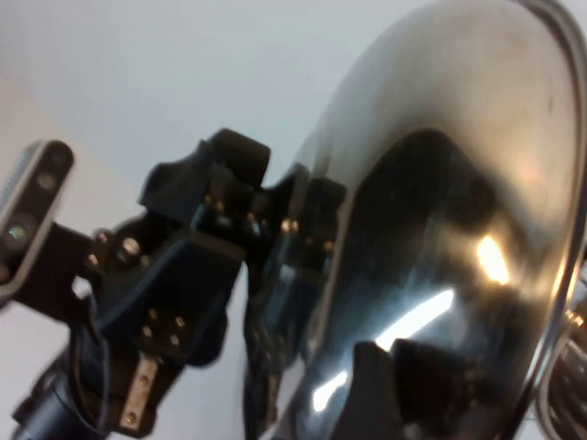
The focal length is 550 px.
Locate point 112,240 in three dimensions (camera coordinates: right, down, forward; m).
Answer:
(-0.082, 0.004, 0.255)

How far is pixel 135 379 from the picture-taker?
240 mm

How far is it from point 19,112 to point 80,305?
1221 mm

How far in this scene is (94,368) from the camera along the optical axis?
0.268m

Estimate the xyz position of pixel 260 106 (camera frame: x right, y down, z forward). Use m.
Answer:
(-0.054, -0.212, 0.942)

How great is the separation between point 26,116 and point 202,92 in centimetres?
57.2

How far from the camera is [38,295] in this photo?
0.279m

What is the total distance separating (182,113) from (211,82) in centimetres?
14.1

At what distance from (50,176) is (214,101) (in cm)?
73.0

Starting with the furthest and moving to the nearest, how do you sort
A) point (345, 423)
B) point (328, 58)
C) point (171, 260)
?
point (328, 58)
point (171, 260)
point (345, 423)

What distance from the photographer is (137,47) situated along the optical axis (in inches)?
39.90

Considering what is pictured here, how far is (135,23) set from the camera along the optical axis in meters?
0.969

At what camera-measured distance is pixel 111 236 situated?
25.8 centimetres

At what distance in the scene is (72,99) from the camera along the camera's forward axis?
127.5cm

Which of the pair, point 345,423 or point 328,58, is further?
point 328,58

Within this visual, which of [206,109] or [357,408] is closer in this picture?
[357,408]

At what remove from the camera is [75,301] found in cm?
28.1
